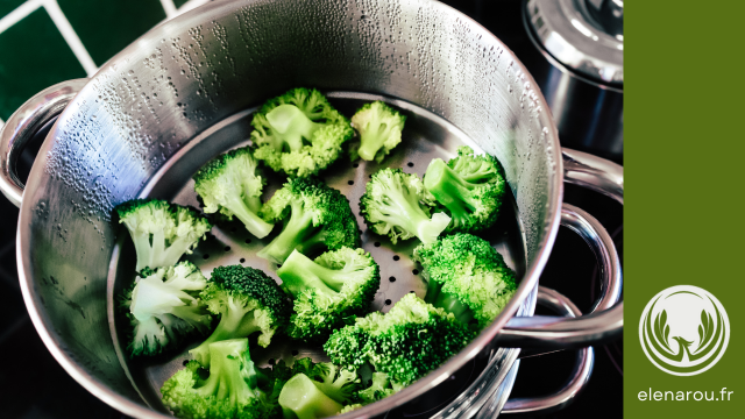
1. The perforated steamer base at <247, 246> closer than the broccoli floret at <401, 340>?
no
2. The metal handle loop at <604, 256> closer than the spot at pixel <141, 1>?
yes
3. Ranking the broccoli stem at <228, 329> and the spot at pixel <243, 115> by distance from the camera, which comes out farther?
the spot at pixel <243, 115>
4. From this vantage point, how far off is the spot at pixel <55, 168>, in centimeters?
approx. 36.4 centimeters
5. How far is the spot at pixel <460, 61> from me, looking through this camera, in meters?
approx. 0.397 meters
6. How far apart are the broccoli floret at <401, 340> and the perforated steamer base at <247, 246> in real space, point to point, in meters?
approx. 0.116 meters
